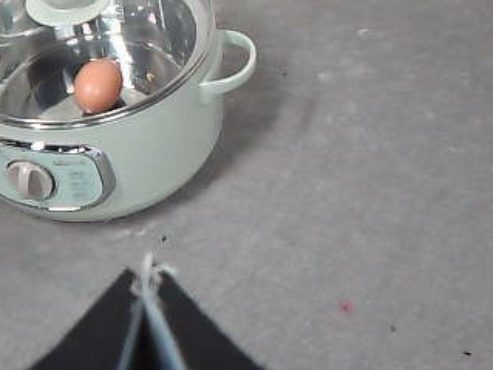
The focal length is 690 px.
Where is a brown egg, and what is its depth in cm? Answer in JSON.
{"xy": [99, 78], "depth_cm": 63.0}
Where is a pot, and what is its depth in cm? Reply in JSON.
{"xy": [10, 47], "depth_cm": 66.0}
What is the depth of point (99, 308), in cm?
10.8
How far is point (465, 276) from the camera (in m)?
0.548
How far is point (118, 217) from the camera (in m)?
0.619
